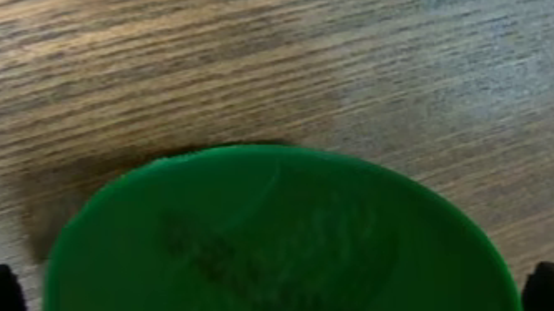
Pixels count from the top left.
Tell me the distance from the camera to the surface at (281, 157). (Unit: cm) Answer: 10.5 cm
The surface at (514, 138) and the surface at (460, 107): distance? (Unit: cm) Answer: 2.1 cm
how far is it the surface at (438, 266) to the surface at (74, 57)
(Unit: cm) Answer: 7.2 cm
Work out which of the surface at (460, 107) and the surface at (132, 250) is closer to the camera. Answer: The surface at (132, 250)
